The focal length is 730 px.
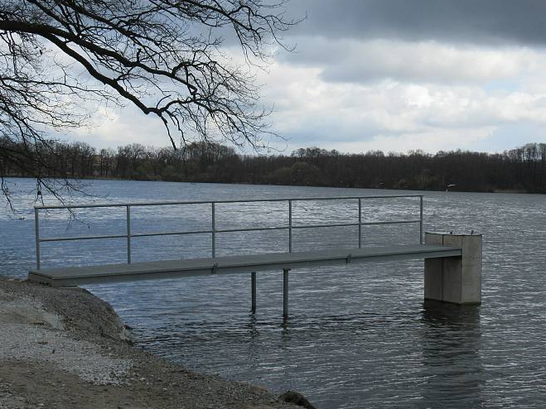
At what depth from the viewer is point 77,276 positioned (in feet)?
42.5

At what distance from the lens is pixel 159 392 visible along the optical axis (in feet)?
23.4

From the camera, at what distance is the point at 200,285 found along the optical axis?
22990 mm

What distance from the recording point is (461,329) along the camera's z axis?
1580 centimetres

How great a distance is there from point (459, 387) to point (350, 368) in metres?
1.88

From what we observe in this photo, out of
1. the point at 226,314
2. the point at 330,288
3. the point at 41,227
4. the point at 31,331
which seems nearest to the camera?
the point at 31,331

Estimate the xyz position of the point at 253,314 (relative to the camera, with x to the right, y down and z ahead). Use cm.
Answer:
(-46, 264, 1760)

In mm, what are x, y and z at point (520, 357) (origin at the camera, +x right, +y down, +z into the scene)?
(4581, 2827, 13433)

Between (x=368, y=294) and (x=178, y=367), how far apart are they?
43.9 ft

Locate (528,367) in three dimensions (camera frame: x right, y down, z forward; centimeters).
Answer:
(445, 284, 1267)

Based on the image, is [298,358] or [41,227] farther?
[41,227]

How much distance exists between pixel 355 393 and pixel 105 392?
16.3ft

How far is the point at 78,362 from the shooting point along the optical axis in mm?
7723

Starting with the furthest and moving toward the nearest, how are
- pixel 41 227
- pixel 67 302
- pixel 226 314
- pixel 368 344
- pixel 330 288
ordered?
pixel 41 227
pixel 330 288
pixel 226 314
pixel 368 344
pixel 67 302

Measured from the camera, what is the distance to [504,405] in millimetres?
10473

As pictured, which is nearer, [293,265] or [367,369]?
[367,369]

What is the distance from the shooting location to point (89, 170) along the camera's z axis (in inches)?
957

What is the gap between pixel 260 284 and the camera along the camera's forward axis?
2310 cm

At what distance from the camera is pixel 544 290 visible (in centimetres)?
2288

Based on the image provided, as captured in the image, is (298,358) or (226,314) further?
(226,314)

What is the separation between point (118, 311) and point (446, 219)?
158 feet

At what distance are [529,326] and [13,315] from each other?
1156 cm

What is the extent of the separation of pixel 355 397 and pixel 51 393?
526 centimetres
